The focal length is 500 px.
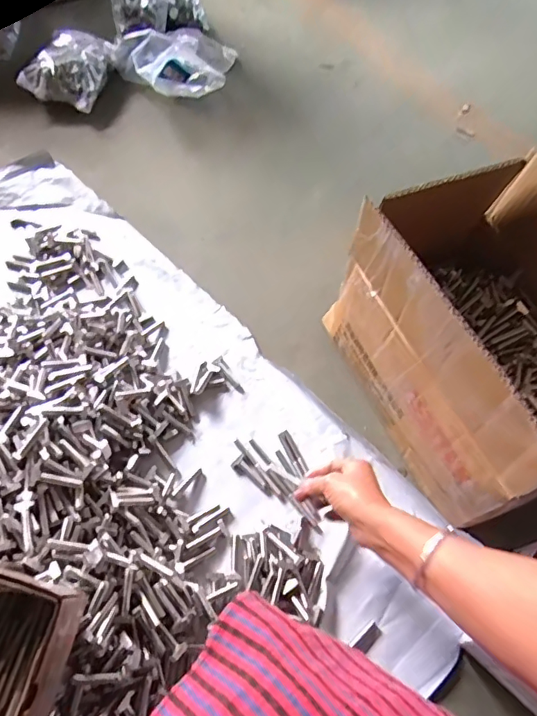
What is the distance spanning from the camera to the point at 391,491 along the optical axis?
66.5 cm

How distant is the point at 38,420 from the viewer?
1.949ft

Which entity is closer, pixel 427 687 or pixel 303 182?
pixel 427 687

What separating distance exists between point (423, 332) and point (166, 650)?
44.1cm

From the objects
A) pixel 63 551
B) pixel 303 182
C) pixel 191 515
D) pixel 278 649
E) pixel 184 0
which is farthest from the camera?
pixel 184 0

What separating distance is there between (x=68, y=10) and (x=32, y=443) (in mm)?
1050

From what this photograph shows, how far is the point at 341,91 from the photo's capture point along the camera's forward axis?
106.7cm

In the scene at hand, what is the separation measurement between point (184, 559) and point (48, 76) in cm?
88.6

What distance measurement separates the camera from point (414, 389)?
596 mm

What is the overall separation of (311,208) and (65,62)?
528mm

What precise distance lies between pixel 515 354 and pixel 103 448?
0.526m

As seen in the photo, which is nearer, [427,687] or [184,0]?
[427,687]

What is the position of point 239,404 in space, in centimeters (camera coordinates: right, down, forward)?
(-4.1, 6.5, 71.3)

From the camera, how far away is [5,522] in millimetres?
535

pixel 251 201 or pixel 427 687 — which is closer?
pixel 427 687

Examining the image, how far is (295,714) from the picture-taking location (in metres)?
0.254

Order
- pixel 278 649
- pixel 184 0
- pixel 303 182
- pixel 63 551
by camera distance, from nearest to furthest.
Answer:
pixel 278 649 → pixel 63 551 → pixel 303 182 → pixel 184 0

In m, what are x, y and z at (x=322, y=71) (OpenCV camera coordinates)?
(0.115, -0.615, 1.088)

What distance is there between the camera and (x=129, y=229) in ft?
2.779

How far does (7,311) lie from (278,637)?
2.108 feet

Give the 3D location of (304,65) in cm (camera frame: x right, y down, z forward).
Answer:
(7.9, -63.5, 110.2)

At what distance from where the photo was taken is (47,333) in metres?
0.699

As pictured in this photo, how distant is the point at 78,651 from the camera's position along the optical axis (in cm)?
50.0
